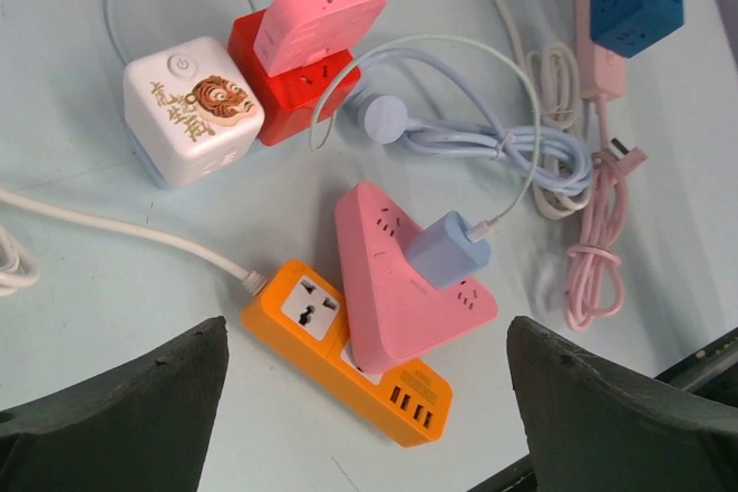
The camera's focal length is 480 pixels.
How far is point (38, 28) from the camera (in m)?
0.300
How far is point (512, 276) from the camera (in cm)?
43.3
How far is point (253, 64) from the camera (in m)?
0.263
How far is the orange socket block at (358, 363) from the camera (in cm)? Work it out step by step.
True size: about 15.8 cm
Edge pixels: (265, 288), (442, 431)
Size in the image = sqrt((442 - 265)^2 + (431 - 288)^2) = 228 px
Distance = focal length * true size / size in the image = 480 * 15.8 / 228 = 33.3 cm
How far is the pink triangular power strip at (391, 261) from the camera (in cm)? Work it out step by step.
True size: about 12.4 cm
Edge pixels: (355, 187), (433, 348)
Size in the image = sqrt((433 - 355)^2 + (348 - 187)^2) = 179 px
Distance = focal length * true size / size in the image = 480 * 12.4 / 179 = 33.3 cm
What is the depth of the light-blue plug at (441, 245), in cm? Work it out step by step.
True size: about 4.2 cm
Edge pixels: (426, 230), (470, 274)
Size in the image = sqrt((470 - 426)^2 + (274 - 230)^2) = 62 px
Distance = focal length * true size / size in the image = 480 * 4.2 / 62 = 32.5 cm
